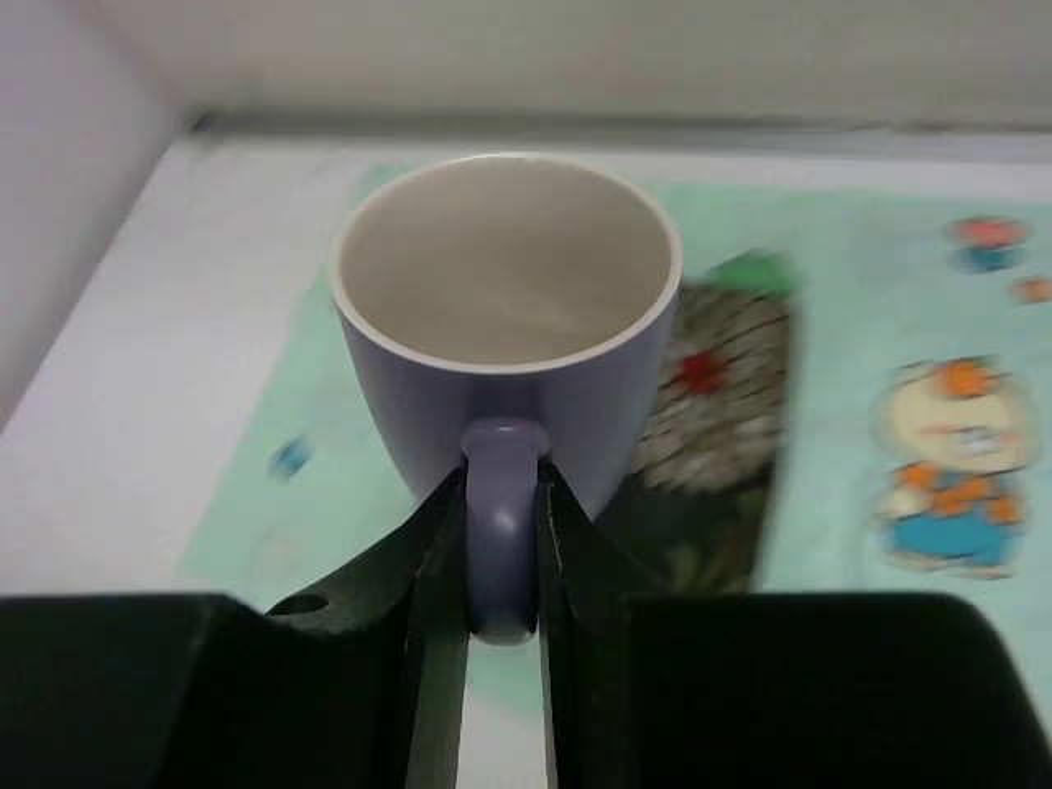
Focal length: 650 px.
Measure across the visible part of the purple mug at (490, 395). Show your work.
True size ≈ 7.7 cm
Endpoints: (383, 441), (672, 318)
Size in pixels = √((672 - 383)² + (441 - 318)²) = 314 px
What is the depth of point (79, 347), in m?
0.566
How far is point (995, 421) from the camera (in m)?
0.339
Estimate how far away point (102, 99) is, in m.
0.599
